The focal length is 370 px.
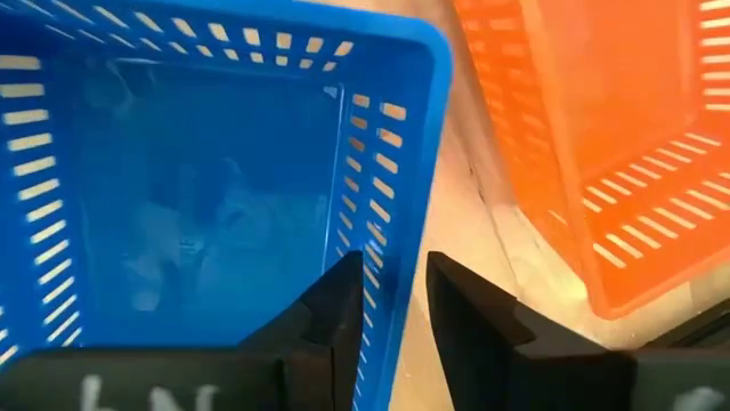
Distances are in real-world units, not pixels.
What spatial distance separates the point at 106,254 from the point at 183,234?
0.028m

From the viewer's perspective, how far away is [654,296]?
0.127 metres

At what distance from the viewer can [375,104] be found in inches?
4.33

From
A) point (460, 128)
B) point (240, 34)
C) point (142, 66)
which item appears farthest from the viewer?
point (460, 128)

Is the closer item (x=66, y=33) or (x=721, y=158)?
(x=66, y=33)

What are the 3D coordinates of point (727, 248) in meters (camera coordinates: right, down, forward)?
(0.125, 0.014, 0.126)

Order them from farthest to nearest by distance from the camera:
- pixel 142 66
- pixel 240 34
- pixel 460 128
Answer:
pixel 460 128 → pixel 142 66 → pixel 240 34

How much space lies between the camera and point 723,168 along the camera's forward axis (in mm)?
147

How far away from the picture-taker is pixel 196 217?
13.7cm

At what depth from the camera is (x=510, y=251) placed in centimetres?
17.0

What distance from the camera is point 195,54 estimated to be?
0.112 metres

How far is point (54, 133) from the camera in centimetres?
11.7

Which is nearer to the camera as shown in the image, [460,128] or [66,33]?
[66,33]

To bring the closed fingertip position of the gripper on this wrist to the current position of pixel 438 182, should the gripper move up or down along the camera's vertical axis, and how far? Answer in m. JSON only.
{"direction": "up", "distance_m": 0.029}

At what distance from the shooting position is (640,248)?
0.452ft

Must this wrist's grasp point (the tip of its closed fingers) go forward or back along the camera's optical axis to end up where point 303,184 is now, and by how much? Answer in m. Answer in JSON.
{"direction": "forward", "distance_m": 0.031}

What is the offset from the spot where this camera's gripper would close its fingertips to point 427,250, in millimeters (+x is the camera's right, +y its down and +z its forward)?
(17, 0, 52)

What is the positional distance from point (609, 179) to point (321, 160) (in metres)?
0.128

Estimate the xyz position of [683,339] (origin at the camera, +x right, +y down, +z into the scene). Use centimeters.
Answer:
(18.3, 7.6, 21.0)

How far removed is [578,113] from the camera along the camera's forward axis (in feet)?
0.498

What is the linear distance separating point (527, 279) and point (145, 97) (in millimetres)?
176

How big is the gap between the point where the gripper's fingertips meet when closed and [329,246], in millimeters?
48

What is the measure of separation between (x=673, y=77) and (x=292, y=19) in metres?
0.168

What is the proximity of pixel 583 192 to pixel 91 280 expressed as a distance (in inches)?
8.04

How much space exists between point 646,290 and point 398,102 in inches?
4.29

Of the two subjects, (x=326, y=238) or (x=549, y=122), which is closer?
(x=549, y=122)

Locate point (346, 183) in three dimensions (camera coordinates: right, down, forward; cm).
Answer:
(-0.7, -0.9, 13.5)
